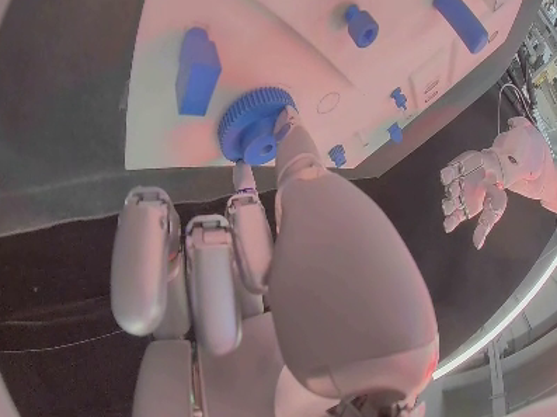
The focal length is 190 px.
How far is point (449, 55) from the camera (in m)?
0.160
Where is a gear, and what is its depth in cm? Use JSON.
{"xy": [253, 125], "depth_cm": 11.7}
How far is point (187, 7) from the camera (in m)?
0.053
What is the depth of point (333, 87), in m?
0.142
